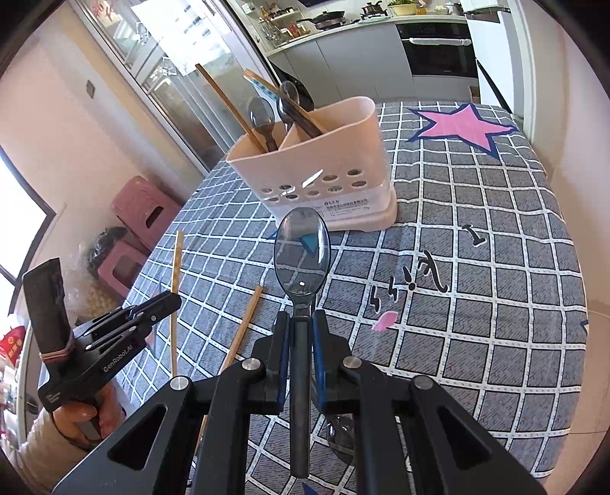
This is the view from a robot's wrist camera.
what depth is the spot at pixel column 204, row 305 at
0.309 meters
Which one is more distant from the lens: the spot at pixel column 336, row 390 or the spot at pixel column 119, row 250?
the spot at pixel column 119, row 250
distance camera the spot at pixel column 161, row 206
1.342 meters
